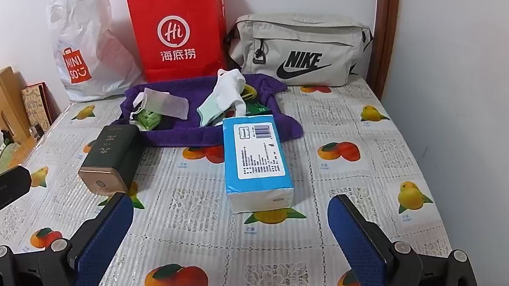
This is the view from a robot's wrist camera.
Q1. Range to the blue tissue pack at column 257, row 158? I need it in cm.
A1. Estimated at 33.8 cm.

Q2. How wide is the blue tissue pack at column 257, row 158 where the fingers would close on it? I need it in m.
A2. It measures about 0.087 m.

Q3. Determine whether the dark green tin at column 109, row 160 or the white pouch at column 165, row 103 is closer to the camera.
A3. The dark green tin is closer to the camera.

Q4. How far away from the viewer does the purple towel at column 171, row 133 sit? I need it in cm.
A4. Approximately 43.3 cm.

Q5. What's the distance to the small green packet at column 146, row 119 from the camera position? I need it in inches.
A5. Close to 18.6 in.

